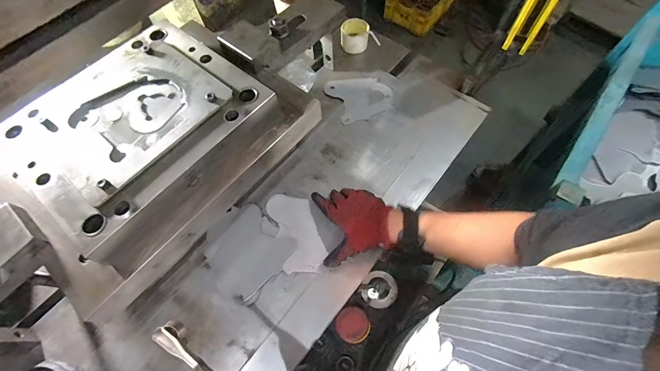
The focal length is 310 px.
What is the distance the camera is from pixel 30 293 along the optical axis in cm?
56.2

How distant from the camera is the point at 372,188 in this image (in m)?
0.615

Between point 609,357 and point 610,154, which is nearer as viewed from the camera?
point 609,357

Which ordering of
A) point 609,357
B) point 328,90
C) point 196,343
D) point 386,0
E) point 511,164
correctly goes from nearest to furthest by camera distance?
point 609,357, point 196,343, point 328,90, point 511,164, point 386,0

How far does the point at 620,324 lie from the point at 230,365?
48.3 centimetres

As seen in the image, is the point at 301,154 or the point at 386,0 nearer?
the point at 301,154

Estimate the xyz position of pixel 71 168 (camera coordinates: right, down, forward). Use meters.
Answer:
(-0.349, -0.023, 0.418)

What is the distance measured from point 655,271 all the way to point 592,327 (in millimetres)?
51

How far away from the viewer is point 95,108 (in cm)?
46.6

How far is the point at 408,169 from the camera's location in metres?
0.618

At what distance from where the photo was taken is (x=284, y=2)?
0.732 m

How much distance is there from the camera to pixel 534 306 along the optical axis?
210mm

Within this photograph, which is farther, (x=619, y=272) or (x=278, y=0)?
(x=278, y=0)

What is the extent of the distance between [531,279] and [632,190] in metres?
0.759

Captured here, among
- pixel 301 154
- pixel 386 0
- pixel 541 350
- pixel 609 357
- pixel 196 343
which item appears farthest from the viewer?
pixel 386 0

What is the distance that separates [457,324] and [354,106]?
528mm

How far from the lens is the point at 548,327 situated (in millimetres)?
195

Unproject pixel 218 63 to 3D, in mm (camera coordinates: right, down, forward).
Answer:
(-179, -196, 499)

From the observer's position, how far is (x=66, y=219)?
0.390 m

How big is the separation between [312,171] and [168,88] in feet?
0.947

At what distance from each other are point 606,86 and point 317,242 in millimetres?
822

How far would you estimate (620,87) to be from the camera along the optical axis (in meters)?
0.748

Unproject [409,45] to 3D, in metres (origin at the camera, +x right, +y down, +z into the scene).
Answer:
(0.602, -1.066, 2.356)
